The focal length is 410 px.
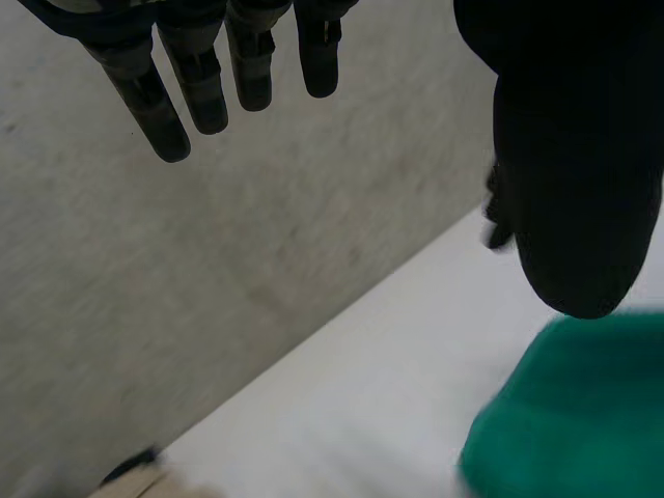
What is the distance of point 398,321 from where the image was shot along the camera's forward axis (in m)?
0.56

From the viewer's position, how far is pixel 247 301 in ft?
2.18

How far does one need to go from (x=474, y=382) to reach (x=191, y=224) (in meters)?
0.47

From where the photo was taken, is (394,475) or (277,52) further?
(277,52)

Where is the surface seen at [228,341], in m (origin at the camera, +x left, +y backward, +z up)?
(0.166, -0.648, -0.142)

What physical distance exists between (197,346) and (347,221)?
33.1 centimetres

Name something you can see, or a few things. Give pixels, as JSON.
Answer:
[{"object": "green cloth", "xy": [570, 415]}]

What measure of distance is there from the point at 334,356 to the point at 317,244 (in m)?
0.22

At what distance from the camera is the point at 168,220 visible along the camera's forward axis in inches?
24.31

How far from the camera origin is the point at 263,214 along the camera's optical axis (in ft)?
2.23

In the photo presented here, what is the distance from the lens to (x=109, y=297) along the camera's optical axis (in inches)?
22.81

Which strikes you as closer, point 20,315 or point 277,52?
point 20,315

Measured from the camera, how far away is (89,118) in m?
0.58

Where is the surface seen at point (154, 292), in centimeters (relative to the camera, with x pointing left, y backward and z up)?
(26.7, -60.5, -5.9)

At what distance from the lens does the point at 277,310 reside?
684 mm

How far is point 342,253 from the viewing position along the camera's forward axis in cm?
74.0

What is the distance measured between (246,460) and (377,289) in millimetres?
374

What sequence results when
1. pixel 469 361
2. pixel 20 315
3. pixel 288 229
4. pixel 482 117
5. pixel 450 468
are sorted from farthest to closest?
pixel 482 117, pixel 288 229, pixel 20 315, pixel 469 361, pixel 450 468
